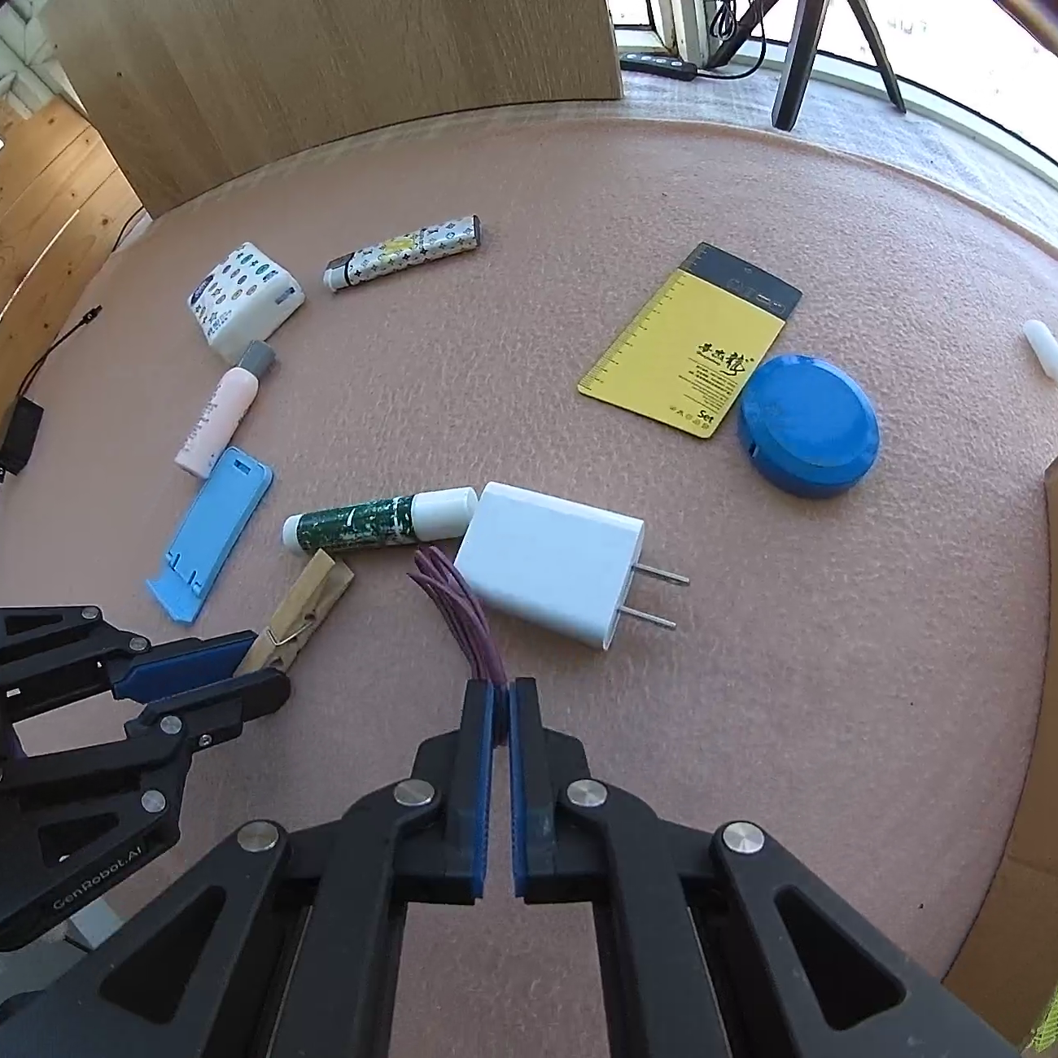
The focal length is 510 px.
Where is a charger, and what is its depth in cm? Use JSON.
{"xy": [558, 563], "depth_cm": 13.0}
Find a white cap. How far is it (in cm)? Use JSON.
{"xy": [440, 516], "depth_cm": 15.2}
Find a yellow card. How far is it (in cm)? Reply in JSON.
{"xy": [684, 358], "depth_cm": 15.8}
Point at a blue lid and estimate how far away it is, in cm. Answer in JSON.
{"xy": [806, 424], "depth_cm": 13.0}
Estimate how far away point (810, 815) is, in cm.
11.3
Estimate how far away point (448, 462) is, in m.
0.173
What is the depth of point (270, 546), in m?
0.186
